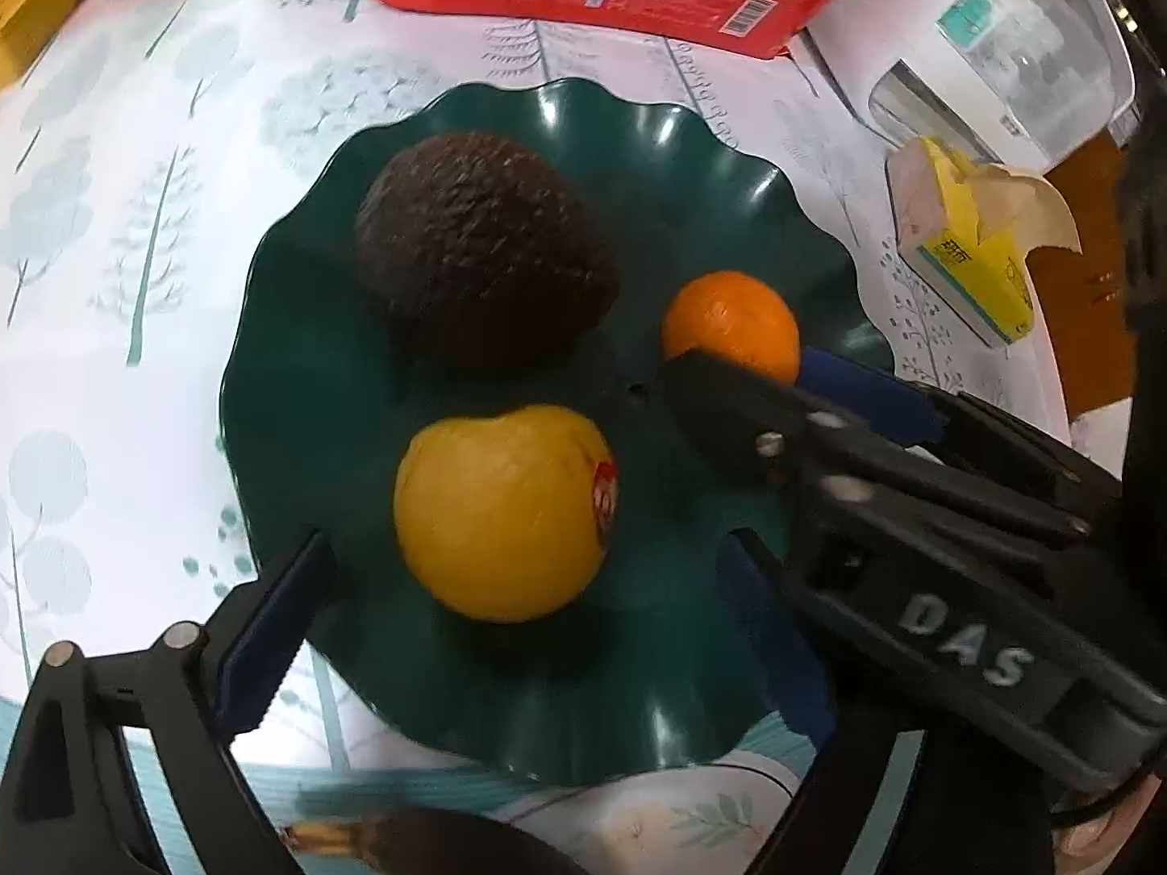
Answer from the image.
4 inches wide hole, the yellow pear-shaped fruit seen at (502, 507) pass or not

Yes.

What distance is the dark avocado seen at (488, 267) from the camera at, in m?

0.104

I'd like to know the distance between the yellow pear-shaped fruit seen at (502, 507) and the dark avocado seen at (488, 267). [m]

0.050

